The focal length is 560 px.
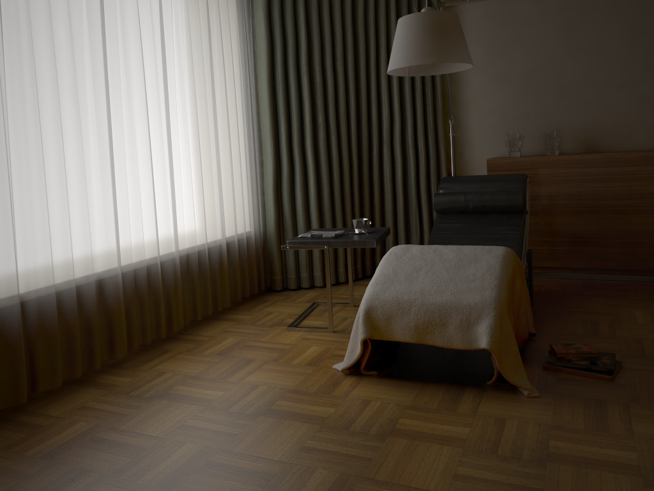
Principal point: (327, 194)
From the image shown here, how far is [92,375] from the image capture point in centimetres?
272

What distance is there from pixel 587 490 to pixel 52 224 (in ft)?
7.51

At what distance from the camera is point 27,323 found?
2418mm

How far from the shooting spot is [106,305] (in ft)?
9.18

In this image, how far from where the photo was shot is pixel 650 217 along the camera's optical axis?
3847 millimetres

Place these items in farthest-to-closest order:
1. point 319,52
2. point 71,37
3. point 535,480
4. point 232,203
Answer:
point 319,52 > point 232,203 > point 71,37 > point 535,480

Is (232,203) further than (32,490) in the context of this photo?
Yes

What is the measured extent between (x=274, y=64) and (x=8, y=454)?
289 cm

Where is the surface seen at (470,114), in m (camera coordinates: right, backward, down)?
(1.20, -4.71, -0.67)

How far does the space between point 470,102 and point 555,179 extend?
1021 mm

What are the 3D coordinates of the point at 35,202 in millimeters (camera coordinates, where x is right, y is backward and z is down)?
(-1254, -2427, 33)

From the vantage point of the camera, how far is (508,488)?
5.39 ft

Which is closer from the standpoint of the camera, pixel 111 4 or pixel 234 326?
pixel 111 4

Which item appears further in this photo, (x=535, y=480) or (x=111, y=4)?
(x=111, y=4)

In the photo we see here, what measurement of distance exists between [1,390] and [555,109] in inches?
160

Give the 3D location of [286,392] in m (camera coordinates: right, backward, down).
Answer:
(-0.17, -2.39, 0.84)

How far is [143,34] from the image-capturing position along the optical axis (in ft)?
10.1

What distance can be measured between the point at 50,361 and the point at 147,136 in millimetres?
1213

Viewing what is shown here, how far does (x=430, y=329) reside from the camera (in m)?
2.35

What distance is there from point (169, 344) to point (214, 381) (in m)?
0.67

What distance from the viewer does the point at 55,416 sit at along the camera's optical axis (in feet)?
7.51

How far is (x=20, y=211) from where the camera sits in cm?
239

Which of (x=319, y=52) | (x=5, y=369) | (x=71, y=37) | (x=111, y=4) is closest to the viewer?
(x=5, y=369)
